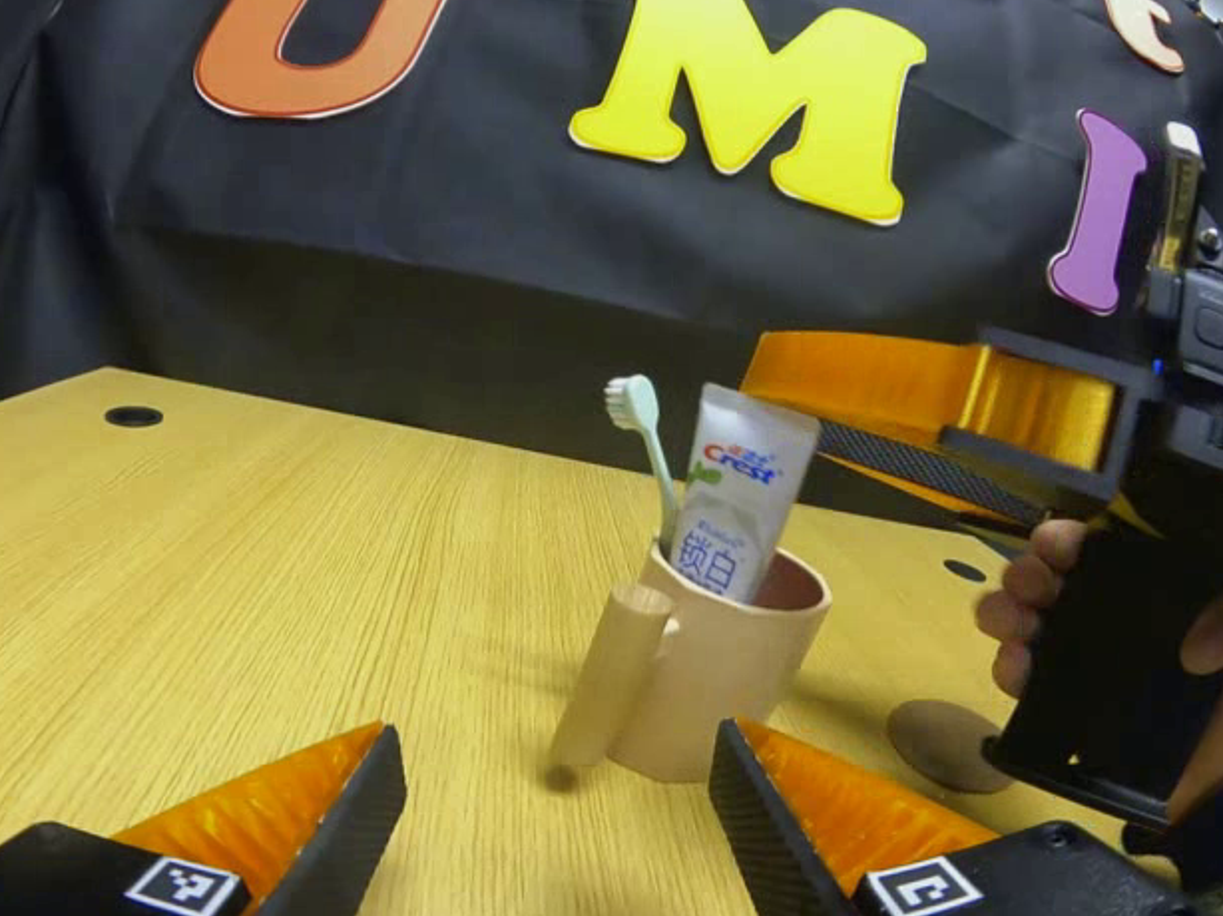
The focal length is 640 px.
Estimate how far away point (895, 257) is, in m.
0.526
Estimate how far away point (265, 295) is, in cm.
51.9
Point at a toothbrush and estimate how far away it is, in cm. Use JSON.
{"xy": [626, 395], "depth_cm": 19.0}
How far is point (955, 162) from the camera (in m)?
0.490
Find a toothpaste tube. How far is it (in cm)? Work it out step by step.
Pixel: (749, 435)
Edge pixels: (689, 480), (787, 514)
Size in pixels = sqrt((787 - 689)^2 + (514 - 480)^2) = 104 px
Physical size: about 3.2 cm
Depth = focal length * physical size / size in pixels = 640 * 3.2 / 104 = 19.7 cm
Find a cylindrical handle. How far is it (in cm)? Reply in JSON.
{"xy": [634, 608], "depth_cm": 17.9}
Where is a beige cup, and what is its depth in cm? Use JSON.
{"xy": [732, 654], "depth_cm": 19.5}
